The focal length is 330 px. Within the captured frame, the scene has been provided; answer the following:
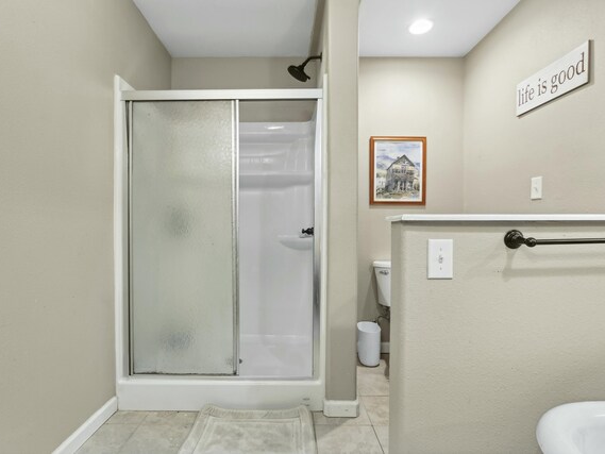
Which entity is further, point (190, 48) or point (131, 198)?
point (190, 48)

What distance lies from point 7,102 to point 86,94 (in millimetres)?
475

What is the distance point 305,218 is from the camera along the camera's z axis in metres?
2.80

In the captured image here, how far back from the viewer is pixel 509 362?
1.11 meters

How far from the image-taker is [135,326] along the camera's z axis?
1.87 metres

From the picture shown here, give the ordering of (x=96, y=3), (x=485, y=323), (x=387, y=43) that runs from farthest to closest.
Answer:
(x=387, y=43) → (x=96, y=3) → (x=485, y=323)

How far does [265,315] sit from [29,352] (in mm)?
1825

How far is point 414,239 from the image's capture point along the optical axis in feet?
3.53

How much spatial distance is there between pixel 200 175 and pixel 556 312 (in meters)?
1.69

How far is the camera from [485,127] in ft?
8.30

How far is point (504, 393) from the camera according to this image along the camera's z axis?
111cm

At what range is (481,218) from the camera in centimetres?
107

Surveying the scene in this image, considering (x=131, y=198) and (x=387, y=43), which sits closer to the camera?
(x=131, y=198)

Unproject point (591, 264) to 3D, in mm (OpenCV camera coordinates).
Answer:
(931, 120, 1110)

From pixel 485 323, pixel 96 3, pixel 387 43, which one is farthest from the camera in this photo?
pixel 387 43

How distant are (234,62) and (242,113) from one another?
931 mm

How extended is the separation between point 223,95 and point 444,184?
1.91 m

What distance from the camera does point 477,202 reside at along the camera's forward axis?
2629 millimetres

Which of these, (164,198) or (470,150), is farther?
(470,150)

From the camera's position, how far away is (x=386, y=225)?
2750 mm

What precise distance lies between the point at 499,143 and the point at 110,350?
2.79 meters

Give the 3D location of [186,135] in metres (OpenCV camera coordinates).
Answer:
(-0.66, -0.52, 1.87)

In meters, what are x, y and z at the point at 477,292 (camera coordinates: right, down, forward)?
(0.56, 0.21, 1.09)
